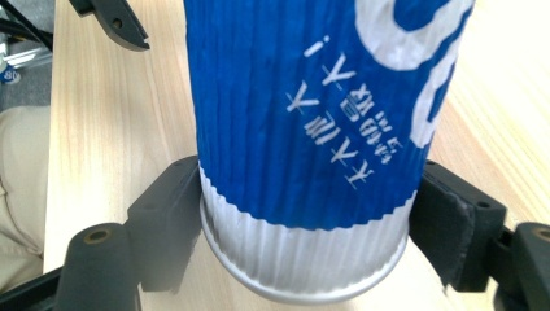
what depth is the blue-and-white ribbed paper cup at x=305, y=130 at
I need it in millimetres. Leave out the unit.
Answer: 52
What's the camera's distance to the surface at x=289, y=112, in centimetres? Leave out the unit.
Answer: 5.0
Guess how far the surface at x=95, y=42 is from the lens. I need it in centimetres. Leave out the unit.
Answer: 25.6
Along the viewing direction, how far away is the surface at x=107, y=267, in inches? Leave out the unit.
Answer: 2.1
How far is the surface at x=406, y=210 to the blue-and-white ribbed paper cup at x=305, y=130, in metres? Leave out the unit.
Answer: 0.038
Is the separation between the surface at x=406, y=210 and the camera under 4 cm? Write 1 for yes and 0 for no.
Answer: 0
